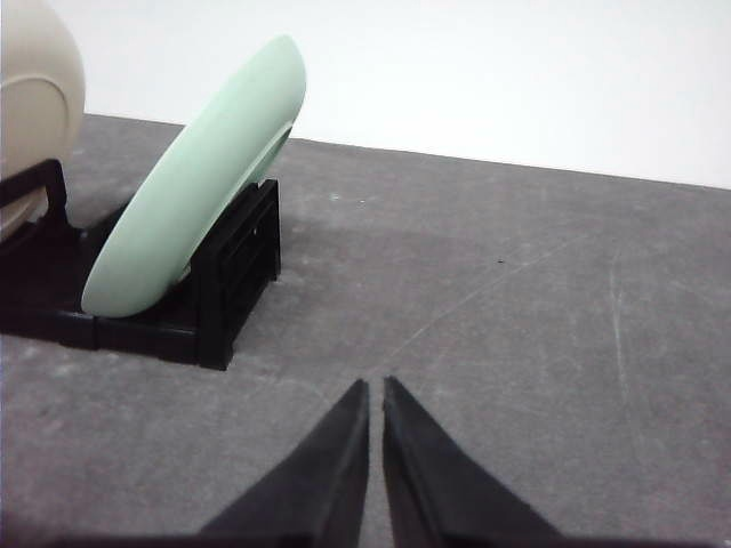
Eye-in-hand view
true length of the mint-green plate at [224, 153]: 0.174 m
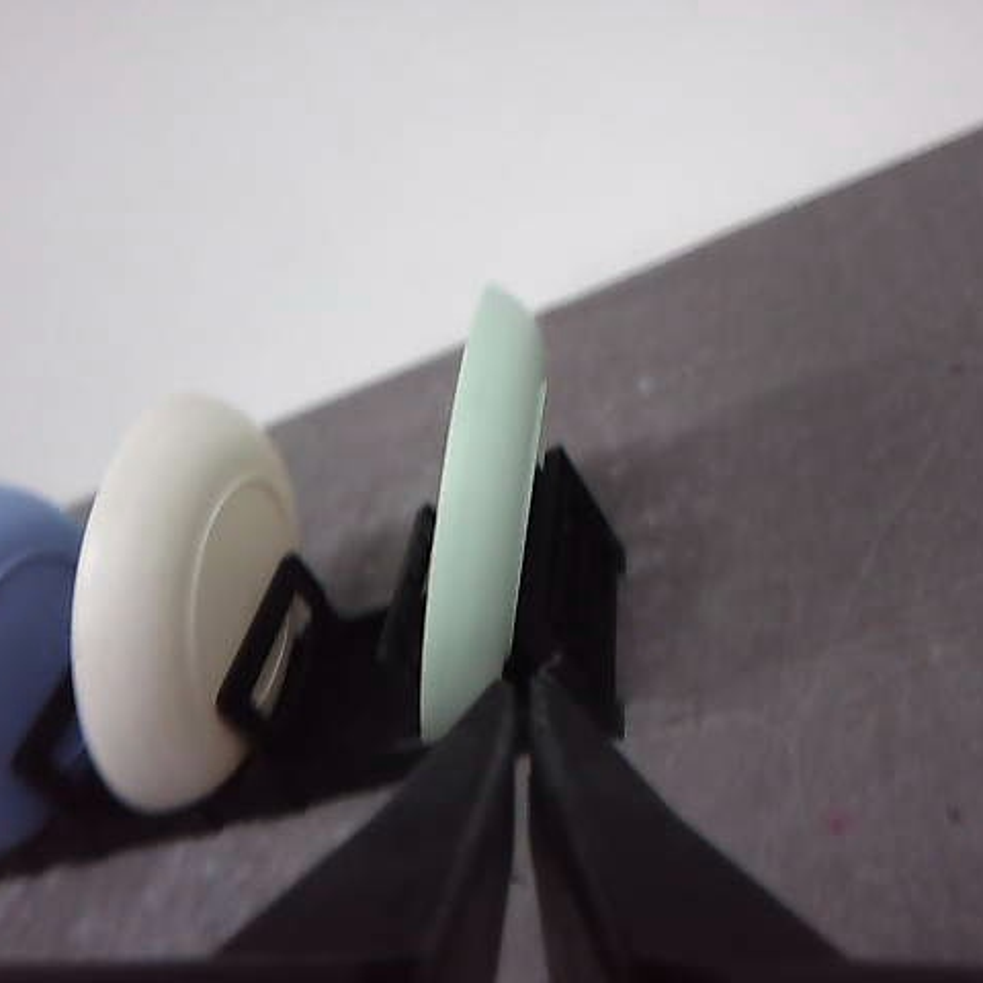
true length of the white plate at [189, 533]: 0.181 m
